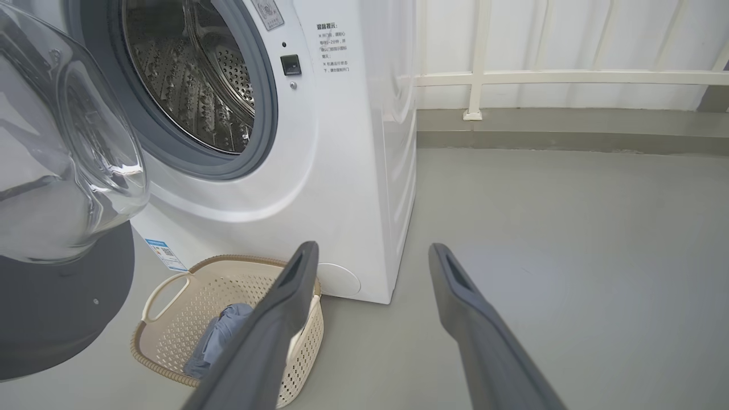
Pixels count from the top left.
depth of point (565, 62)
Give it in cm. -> 94.8
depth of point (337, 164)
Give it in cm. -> 36.7
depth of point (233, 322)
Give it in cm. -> 46.5
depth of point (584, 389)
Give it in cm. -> 41.2
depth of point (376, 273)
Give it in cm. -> 48.8
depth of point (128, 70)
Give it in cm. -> 43.1
